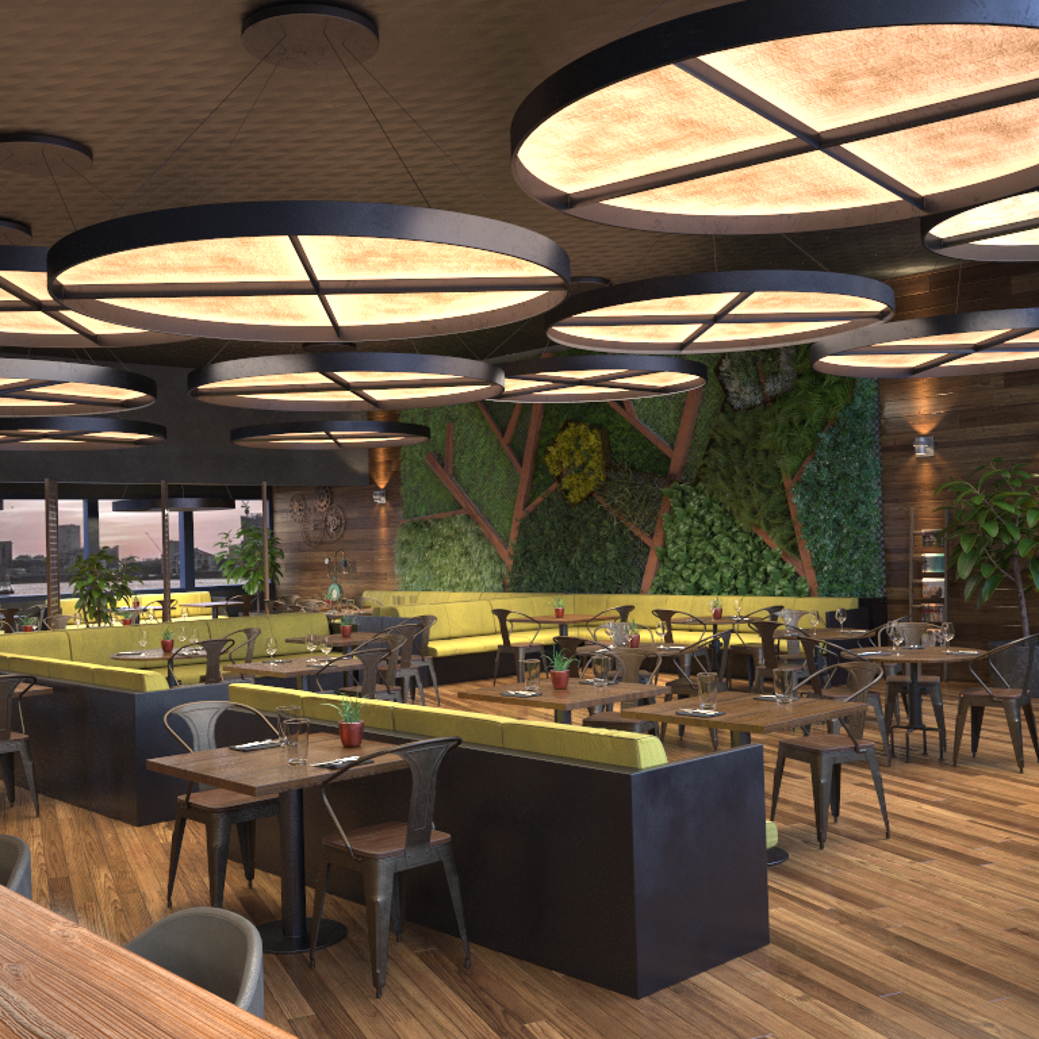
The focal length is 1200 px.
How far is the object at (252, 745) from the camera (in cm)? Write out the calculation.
Opposite edges: (229, 748), (280, 740)
True size ≈ 23.1 cm
Size in pixels = √((280 − 229)² + (748 − 740)²) = 52 px
Depth = focal length × true size / size in pixels = 1200 × 23.1 / 52 = 533.1 cm
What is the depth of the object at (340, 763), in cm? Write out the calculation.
Opposite edges: (314, 766), (361, 757)
True size ≈ 19.4 cm
Size in pixels = √((361 − 314)² + (766 − 757)²) = 48 px
Depth = focal length × true size / size in pixels = 1200 × 19.4 / 48 = 485.0 cm
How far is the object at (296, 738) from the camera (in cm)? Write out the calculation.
Opposite edges: (296, 717), (296, 765)
True size ≈ 19.4 cm
Size in pixels = 765 − 717 = 48 px
Depth = focal length × true size / size in pixels = 1200 × 19.4 / 48 = 485.0 cm
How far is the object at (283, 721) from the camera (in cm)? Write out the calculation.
Opposite edges: (288, 705), (288, 746)
True size ≈ 17.8 cm
Size in pixels = 746 − 705 = 41 px
Depth = focal length × true size / size in pixels = 1200 × 17.8 / 41 = 521.0 cm
